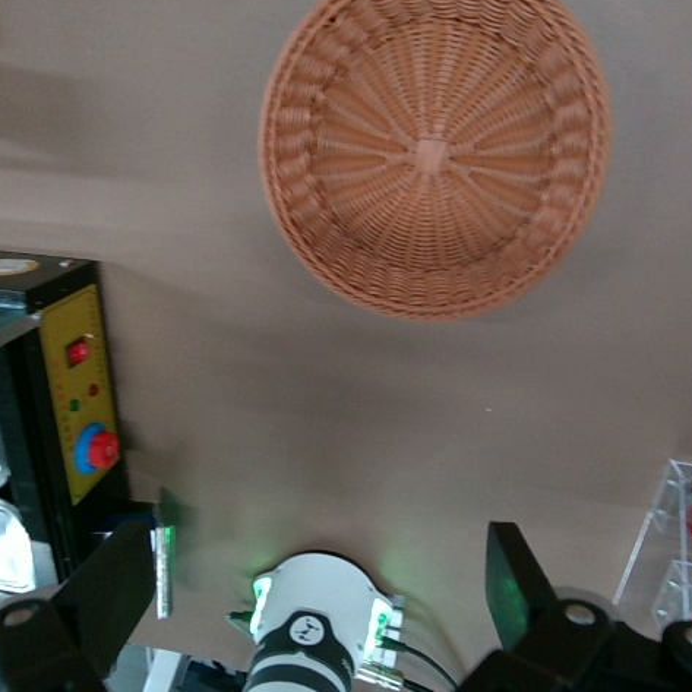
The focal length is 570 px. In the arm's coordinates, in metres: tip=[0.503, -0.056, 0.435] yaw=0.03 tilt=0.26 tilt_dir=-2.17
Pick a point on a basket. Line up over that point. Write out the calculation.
Basket: at (436, 136)
Spot straight below the gripper: (419, 243)
Offset right in the picture ≈ 0.014 m
Offset up in the picture ≈ 0.097 m
Picture right, in the arm's axes = (cos(yaw), sin(yaw)) = (cos(0.03), sin(0.03)) = (1.000, 0.030)
Picture up, in the arm's axes = (-sin(yaw), cos(yaw)) = (-0.030, 1.000)
Move = offset right · picture right + offset up · picture up = 0.014 · (1.000, 0.030) + 0.097 · (-0.030, 1.000) = (0.011, 0.097) m
Goal = tip + move = (0.503, -0.056) + (0.011, 0.097) = (0.514, 0.041) m
Distance to move = √(0.011² + 0.097²) = 0.098 m
Lined up before moving (within 0.02 m)? 0.098 ≥ 0.02, so no
